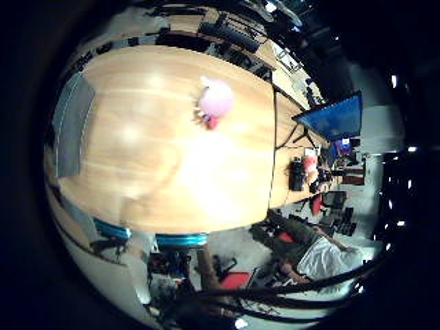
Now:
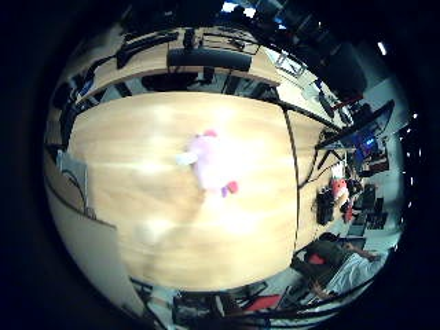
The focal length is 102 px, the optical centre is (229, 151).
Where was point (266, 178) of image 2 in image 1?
[252, 126]
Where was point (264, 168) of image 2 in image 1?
[252, 119]
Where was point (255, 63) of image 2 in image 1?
[261, 50]
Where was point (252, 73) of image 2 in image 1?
[257, 55]
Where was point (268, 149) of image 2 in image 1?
[257, 108]
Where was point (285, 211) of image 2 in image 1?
[264, 157]
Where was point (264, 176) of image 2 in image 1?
[251, 124]
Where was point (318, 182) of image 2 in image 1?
[292, 153]
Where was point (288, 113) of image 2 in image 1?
[276, 93]
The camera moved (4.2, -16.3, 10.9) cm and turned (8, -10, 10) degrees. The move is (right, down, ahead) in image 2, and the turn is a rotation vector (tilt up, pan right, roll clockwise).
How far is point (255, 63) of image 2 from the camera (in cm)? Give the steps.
Match in image 1: (261, 50)
Lens distortion: too large to triangulate
Depth by eye ≈ 35.9 cm
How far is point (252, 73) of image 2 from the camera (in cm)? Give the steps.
Match in image 1: (257, 55)
Lens distortion: too large to triangulate
Depth by eye ≈ 33.5 cm
